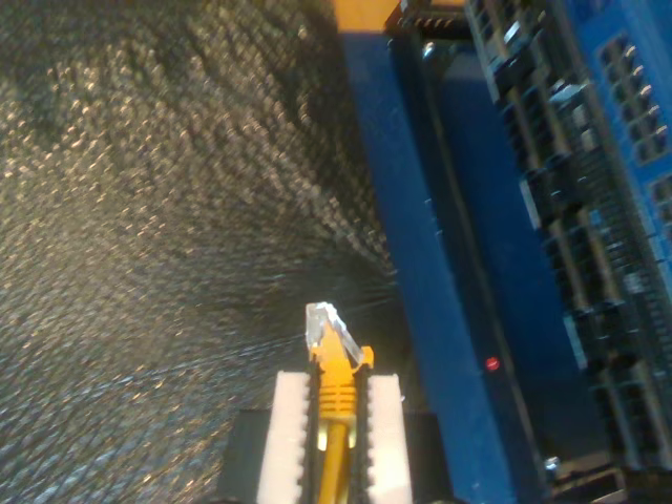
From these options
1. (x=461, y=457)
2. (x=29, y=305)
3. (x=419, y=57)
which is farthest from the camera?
(x=419, y=57)

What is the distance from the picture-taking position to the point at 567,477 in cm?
55.3

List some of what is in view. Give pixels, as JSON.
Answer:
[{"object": "cable", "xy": [337, 404]}, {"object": "small clear plug", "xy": [320, 322]}]

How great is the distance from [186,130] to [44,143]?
0.100 metres

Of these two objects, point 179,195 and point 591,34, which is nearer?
point 591,34

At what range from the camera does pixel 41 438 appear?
40.5 cm

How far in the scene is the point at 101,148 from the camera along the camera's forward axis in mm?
469

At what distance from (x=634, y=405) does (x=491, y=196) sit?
0.258 meters

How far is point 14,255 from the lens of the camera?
0.429 meters

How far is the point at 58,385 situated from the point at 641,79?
422 millimetres

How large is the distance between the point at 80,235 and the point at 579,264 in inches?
13.84

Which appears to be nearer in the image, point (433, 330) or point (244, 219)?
point (244, 219)

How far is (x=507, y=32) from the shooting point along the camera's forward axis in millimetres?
492

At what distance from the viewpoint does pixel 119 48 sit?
490mm

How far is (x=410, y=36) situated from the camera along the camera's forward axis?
25.57 inches

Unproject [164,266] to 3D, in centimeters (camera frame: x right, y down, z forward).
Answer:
(-13.1, 1.2, 46.7)

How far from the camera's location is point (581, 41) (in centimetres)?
44.1

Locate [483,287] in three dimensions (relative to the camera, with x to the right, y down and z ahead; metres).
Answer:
(0.127, 0.034, 0.581)
